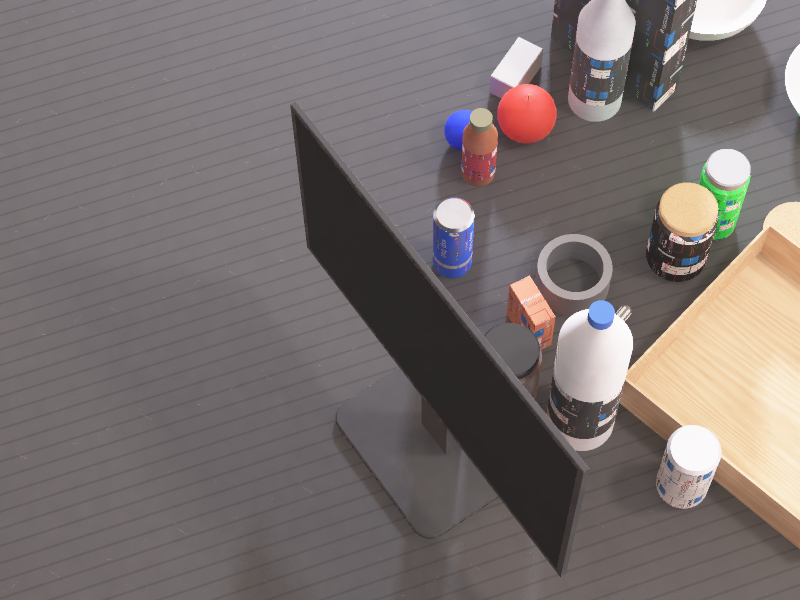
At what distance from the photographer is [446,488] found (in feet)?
7.408

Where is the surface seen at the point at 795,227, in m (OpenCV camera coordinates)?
(0.540, -0.099, 2.431)

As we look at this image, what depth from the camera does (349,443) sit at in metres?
2.295

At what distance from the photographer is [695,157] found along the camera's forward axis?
2.488 metres

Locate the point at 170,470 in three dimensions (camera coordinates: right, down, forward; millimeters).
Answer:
(-294, 219, 2284)

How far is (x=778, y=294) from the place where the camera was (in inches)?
93.94

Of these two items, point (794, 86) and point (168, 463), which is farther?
point (794, 86)

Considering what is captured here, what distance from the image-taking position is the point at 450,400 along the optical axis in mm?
2073

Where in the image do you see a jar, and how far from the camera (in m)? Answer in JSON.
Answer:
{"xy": [682, 232], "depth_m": 2.282}

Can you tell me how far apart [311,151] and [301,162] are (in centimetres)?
6.6

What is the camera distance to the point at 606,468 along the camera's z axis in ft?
7.476

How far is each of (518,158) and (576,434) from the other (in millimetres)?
446

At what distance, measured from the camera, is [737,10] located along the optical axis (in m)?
2.589

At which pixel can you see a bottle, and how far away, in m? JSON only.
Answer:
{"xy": [479, 148], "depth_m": 2.383}

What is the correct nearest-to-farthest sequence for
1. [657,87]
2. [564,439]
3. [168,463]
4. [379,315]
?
[564,439] < [379,315] < [168,463] < [657,87]

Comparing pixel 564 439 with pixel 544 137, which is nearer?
pixel 564 439

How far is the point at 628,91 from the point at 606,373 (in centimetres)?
59.7

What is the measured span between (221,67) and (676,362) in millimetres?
780

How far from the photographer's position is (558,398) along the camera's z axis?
2192 mm
